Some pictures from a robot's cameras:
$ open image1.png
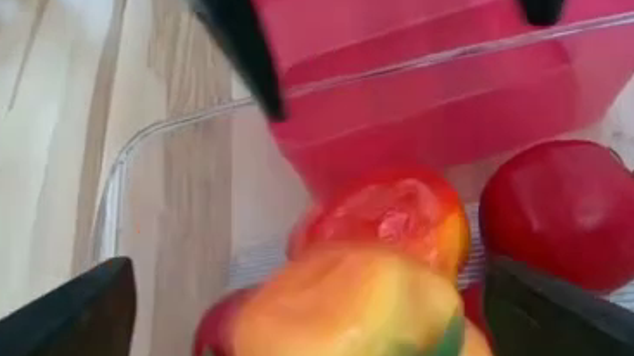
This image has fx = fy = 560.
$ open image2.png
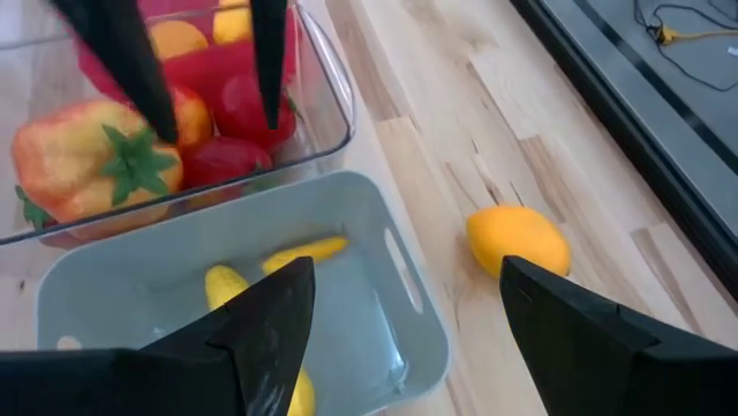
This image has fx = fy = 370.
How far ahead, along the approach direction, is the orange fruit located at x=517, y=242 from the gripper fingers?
Approx. 0.137 meters
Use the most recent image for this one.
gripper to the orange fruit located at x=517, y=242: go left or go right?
Right
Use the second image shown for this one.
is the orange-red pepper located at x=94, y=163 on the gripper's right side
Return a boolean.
False
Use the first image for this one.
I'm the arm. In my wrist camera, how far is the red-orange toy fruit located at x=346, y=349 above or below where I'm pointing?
0.036 meters down
